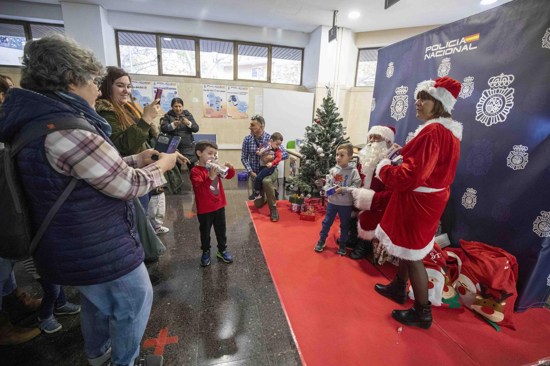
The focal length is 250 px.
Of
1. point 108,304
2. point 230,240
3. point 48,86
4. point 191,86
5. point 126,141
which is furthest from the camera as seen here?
point 191,86

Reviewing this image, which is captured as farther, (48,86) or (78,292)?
(78,292)

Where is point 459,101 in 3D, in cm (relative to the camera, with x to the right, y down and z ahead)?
(180, -80, 242)

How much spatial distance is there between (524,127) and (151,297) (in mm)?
2925

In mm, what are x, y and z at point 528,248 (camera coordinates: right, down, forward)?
(2057, 530, 2018)

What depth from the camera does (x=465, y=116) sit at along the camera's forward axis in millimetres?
2387

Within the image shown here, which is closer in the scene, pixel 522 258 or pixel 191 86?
pixel 522 258

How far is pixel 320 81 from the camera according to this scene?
652 centimetres

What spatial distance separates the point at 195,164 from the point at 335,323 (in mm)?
1855

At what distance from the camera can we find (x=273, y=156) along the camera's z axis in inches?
156

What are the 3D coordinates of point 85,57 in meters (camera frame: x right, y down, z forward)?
(-0.77, -0.51, 1.01)

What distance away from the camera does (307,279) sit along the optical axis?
2482 mm

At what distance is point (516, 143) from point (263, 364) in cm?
259

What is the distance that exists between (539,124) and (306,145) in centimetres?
283

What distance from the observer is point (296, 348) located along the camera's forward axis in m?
1.75

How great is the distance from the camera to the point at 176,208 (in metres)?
4.14

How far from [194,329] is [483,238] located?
104 inches

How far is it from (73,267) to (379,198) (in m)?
2.41

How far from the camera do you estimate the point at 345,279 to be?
2508 mm

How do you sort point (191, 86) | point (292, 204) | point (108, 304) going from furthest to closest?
point (191, 86) → point (292, 204) → point (108, 304)

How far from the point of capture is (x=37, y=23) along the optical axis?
566cm

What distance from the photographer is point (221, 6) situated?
17.1ft

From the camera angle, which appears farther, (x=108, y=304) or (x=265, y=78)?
(x=265, y=78)
